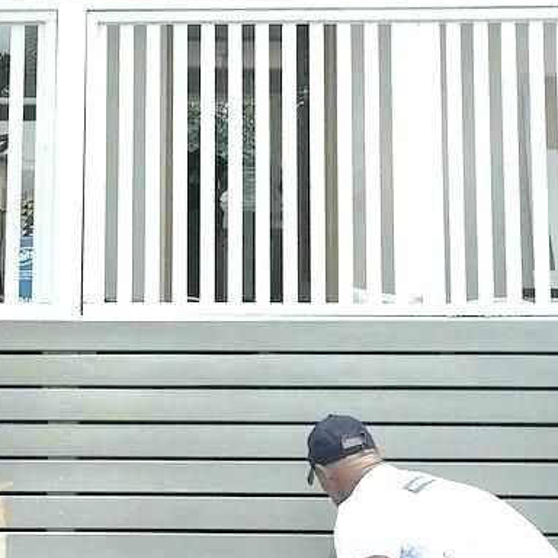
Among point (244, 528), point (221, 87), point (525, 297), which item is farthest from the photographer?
point (221, 87)

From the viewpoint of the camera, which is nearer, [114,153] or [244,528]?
[244,528]

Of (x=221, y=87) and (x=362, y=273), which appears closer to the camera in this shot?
(x=362, y=273)

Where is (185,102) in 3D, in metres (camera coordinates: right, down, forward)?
(-0.31, -0.59, 3.95)

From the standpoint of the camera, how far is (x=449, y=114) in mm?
3894

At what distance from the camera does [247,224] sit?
25.7 feet

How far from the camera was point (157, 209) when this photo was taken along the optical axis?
3.85 m

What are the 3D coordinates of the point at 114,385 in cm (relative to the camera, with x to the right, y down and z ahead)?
(-51, 33, 367)

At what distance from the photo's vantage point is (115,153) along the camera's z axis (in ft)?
19.1

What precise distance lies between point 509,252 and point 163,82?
284cm

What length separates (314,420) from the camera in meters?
3.60

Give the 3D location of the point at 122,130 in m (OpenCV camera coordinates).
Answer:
(-0.50, -0.48, 3.83)

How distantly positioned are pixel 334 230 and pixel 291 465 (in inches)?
101

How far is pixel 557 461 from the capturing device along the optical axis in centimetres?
358

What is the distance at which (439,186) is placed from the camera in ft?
12.8

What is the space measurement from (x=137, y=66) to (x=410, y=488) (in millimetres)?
3602

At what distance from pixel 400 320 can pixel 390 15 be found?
41.7 inches

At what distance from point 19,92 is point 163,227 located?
1.87 metres

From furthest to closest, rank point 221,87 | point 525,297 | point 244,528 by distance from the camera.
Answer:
point 221,87 → point 525,297 → point 244,528

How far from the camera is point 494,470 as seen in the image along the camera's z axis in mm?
3564

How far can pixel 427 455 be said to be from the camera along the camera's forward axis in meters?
3.58

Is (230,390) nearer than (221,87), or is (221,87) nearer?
(230,390)

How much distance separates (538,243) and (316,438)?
1.10 metres
